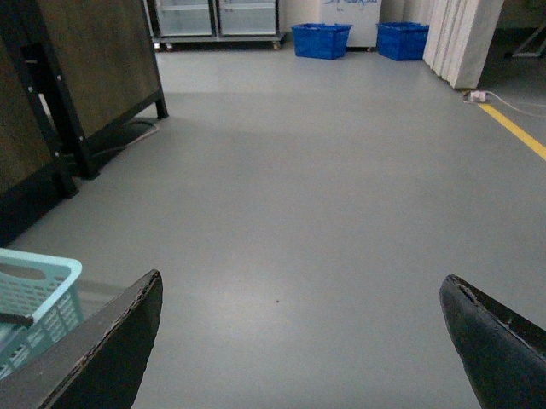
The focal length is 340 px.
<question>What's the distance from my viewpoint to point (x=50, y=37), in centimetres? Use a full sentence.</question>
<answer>From the viewpoint of this photo, point (x=50, y=37) is 102.4 cm away.</answer>
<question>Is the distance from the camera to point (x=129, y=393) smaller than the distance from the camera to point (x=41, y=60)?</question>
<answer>yes</answer>
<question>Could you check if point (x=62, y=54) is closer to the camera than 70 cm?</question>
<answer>no</answer>
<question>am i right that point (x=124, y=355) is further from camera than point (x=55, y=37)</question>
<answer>no</answer>
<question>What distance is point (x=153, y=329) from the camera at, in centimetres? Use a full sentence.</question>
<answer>Point (x=153, y=329) is at a depth of 9.2 cm.</answer>
